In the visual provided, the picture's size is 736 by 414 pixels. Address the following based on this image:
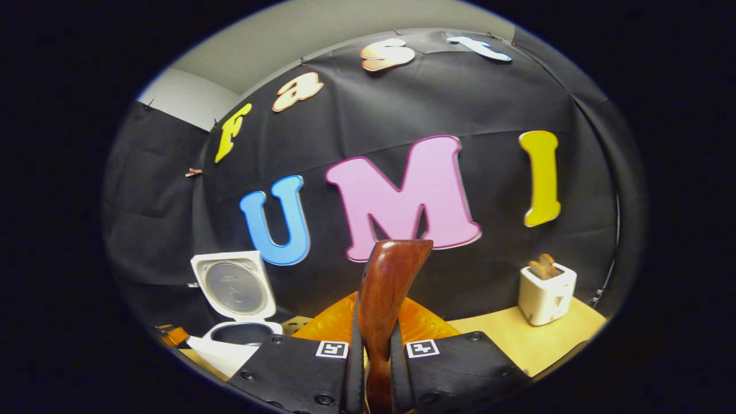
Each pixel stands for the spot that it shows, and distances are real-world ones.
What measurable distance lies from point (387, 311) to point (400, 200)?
388 mm

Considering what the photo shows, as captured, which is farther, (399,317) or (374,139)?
(374,139)

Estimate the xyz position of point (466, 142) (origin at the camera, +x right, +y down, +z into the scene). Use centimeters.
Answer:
(24.4, -20.2, 39.1)

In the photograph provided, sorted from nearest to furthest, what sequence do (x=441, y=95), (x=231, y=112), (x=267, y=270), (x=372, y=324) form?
(x=372, y=324) < (x=441, y=95) < (x=267, y=270) < (x=231, y=112)

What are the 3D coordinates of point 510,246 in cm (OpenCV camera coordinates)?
(39.4, 10.8, 40.0)

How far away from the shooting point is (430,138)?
416mm

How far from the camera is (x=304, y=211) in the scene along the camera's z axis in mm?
522

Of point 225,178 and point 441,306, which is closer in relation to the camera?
point 441,306

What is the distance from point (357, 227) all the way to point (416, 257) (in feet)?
1.336

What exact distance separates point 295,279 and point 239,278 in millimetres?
221

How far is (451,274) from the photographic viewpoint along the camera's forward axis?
1.493 ft

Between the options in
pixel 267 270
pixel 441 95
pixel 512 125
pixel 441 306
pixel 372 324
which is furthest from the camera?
pixel 267 270

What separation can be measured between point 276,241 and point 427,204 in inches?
19.03

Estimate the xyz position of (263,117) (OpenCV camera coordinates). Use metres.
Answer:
(-0.434, -0.440, 0.566)

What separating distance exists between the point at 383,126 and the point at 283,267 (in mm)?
596

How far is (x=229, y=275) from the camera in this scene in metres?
0.362

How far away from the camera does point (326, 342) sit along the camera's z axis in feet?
0.207

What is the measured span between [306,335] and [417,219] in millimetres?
405

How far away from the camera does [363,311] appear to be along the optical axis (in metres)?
0.078

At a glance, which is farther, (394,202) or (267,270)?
(267,270)

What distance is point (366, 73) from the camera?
18.45 inches

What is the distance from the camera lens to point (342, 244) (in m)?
0.504

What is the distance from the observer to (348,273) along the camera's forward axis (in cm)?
51.7
